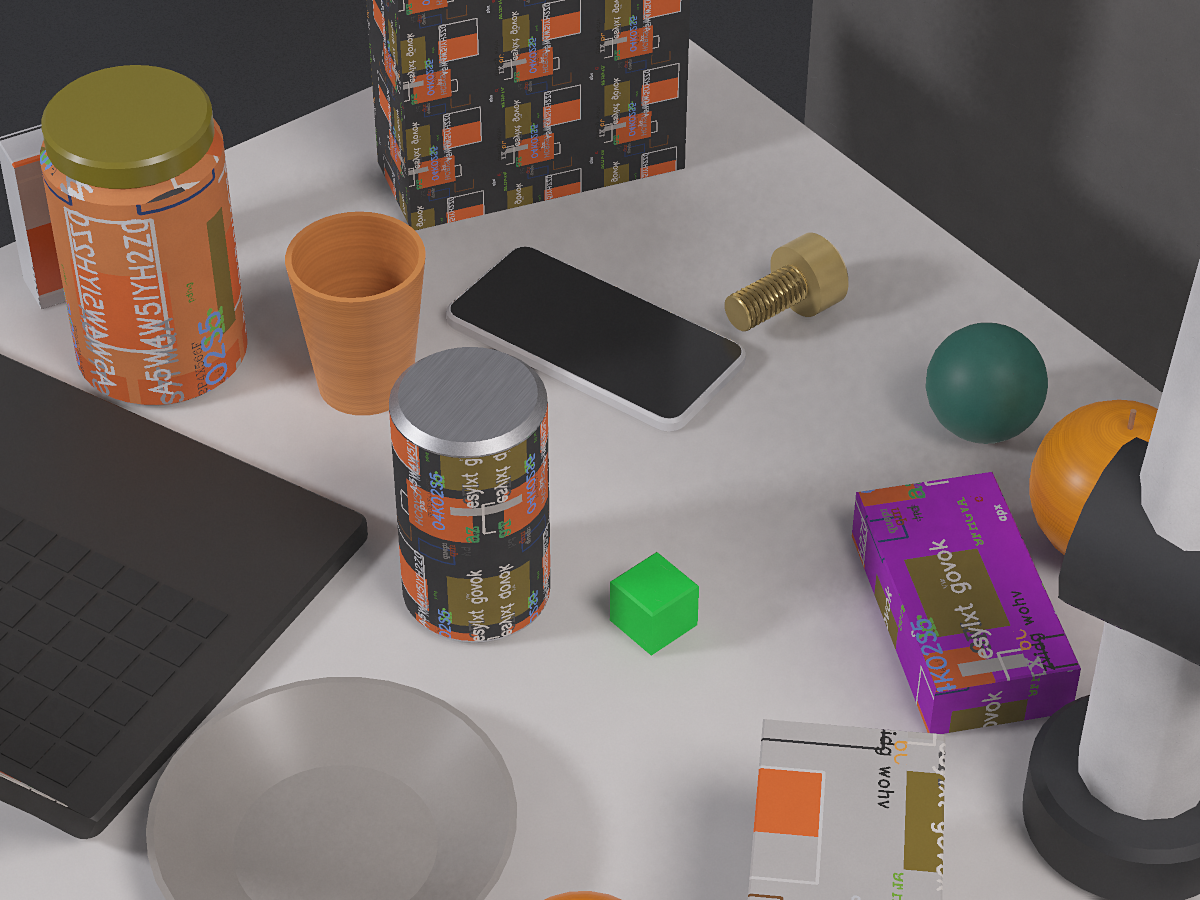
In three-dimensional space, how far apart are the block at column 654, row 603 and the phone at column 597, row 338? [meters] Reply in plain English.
Roughly 0.19 metres in a straight line.
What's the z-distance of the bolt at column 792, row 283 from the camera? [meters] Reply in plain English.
Maybe 1.29 metres.
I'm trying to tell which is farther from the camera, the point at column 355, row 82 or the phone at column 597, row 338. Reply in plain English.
It's the point at column 355, row 82.
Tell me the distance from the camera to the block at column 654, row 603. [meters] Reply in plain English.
Roughly 1.14 metres.
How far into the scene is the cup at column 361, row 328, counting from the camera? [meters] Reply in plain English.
It's 1.21 metres away.
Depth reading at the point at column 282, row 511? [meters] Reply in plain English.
About 1.20 metres from the camera.
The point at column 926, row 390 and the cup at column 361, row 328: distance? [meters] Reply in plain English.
I get 0.27 metres.
